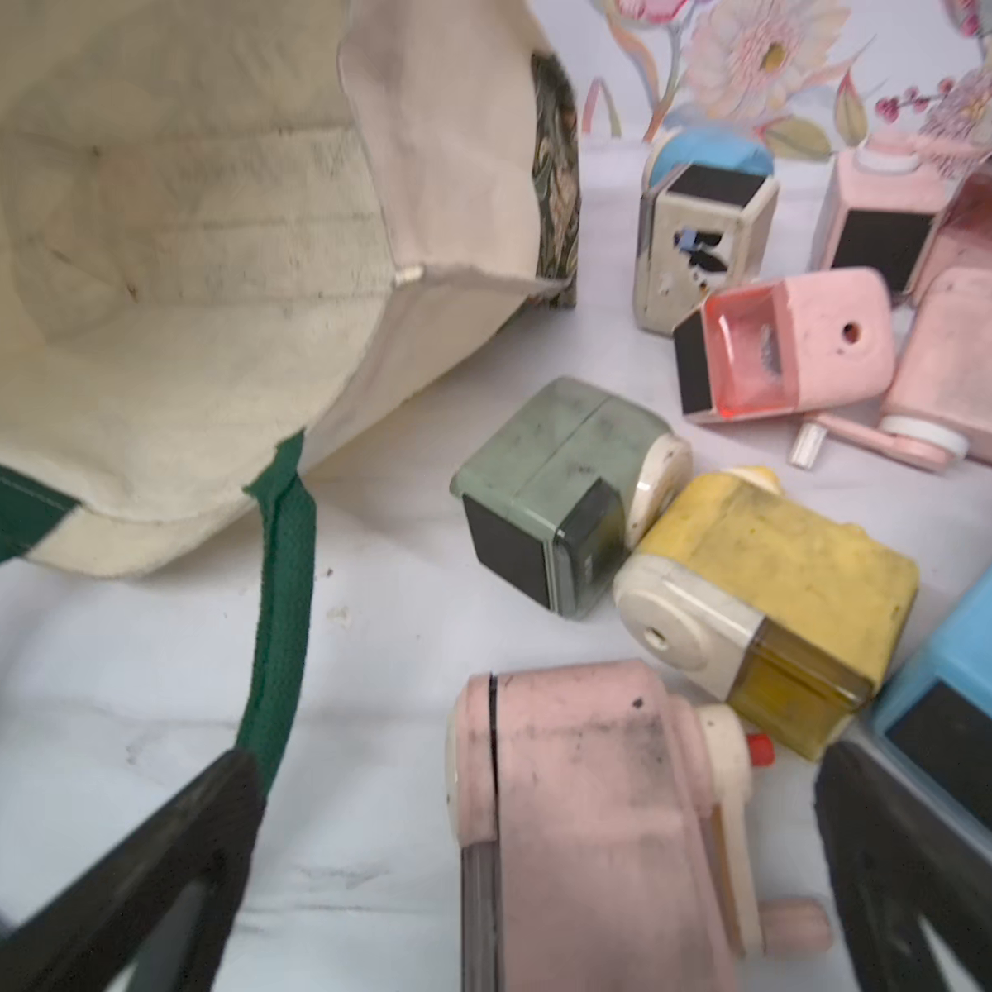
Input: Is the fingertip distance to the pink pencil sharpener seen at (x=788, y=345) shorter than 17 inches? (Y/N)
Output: Y
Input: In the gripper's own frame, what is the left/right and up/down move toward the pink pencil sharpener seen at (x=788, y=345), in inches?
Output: right: 4.2 inches / up: 1.1 inches
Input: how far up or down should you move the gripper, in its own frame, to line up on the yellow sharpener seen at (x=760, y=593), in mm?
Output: down: 24 millimeters
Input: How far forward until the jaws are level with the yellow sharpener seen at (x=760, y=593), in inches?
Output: about 3.2 inches
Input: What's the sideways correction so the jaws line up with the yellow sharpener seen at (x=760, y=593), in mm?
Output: right: 73 millimeters
